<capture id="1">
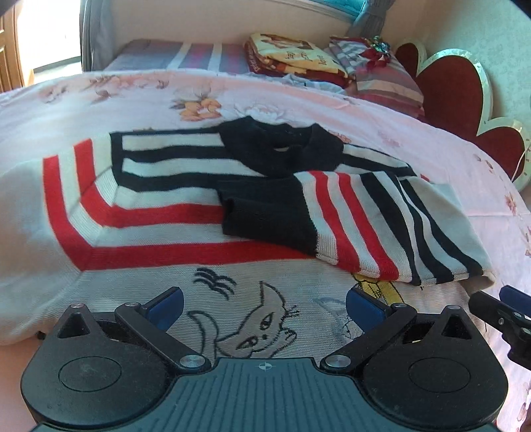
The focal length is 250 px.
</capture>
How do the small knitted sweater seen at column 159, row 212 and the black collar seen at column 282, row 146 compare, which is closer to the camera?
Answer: small knitted sweater
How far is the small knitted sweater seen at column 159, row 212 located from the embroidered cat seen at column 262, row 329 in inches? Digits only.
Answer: 4.8
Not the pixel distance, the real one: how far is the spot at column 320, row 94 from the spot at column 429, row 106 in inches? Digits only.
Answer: 54.9
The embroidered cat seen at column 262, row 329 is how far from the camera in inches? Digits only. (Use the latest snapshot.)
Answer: 6.4
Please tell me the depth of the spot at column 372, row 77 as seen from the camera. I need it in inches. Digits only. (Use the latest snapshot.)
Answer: 40.6
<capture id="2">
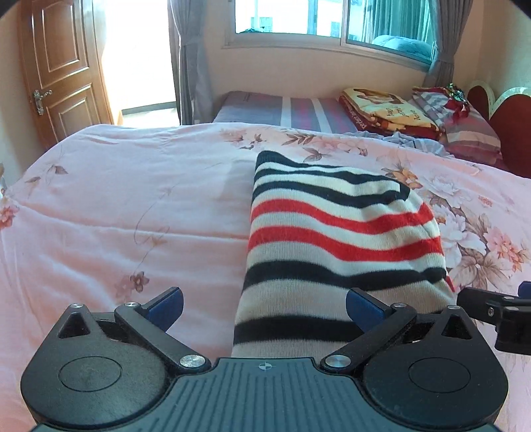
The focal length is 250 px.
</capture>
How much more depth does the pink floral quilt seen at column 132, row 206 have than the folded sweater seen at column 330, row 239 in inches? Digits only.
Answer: 3.7
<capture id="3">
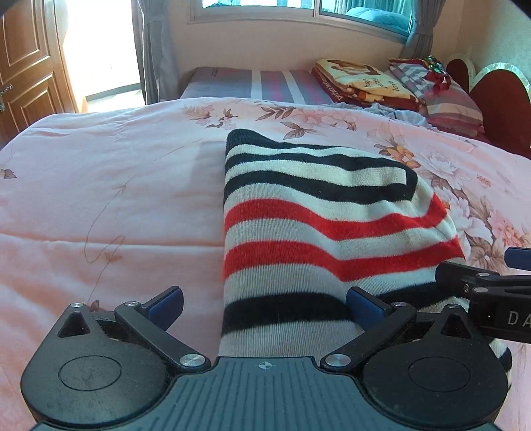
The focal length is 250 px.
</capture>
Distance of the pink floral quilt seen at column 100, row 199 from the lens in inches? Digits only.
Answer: 9.3
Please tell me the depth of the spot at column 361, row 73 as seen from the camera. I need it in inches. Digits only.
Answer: 47.1
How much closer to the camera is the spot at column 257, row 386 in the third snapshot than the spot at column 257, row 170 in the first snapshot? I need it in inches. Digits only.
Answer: 7.7
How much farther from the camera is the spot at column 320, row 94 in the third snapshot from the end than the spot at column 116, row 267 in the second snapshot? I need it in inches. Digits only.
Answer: 6.1
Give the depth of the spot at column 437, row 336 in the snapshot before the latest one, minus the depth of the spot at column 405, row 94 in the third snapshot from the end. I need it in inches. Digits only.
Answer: -38.9
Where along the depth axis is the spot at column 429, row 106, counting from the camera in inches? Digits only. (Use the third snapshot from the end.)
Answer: 48.0
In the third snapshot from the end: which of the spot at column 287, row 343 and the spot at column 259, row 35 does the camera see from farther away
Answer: spot at column 259, row 35
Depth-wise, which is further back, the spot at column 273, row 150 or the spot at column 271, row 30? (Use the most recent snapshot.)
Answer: spot at column 271, row 30
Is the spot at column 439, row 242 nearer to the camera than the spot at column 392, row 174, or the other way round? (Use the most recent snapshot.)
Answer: spot at column 439, row 242
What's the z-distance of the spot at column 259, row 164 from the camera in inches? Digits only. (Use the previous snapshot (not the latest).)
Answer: 12.3
